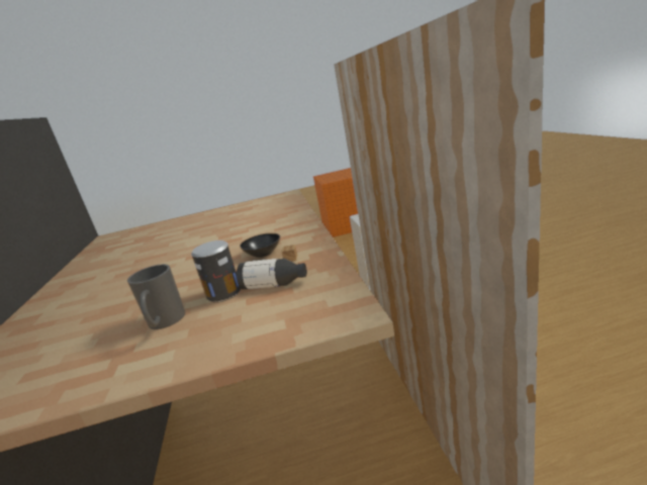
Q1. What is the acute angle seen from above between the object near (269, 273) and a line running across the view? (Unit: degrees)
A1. 10

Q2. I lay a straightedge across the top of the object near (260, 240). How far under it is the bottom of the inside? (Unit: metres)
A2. 0.028

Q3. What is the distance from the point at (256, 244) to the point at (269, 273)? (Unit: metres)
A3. 0.259

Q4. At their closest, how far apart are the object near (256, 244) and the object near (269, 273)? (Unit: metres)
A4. 0.096

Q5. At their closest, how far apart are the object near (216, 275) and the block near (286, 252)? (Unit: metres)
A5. 0.123

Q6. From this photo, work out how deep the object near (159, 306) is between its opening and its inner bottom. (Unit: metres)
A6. 0.099

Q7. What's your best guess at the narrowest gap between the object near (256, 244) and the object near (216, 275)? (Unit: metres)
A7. 0.108

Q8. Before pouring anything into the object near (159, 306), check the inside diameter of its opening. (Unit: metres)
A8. 0.069

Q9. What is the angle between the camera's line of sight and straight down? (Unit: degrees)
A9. 68

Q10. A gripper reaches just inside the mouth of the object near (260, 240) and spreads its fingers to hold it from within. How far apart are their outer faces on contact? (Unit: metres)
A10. 0.101

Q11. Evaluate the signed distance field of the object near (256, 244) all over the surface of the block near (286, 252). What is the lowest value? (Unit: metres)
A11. 0.029

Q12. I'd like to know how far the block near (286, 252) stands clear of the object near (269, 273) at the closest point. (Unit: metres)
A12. 0.077

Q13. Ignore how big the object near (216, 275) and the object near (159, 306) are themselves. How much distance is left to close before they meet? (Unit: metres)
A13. 0.044

